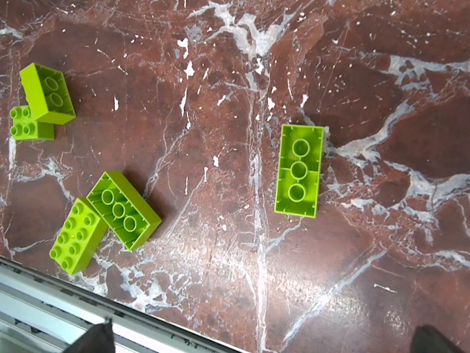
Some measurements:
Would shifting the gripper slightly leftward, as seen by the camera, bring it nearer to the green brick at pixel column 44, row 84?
Yes
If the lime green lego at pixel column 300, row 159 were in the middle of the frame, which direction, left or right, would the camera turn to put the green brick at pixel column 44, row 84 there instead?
Left
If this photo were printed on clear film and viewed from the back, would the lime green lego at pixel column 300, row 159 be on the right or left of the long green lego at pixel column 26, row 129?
Left
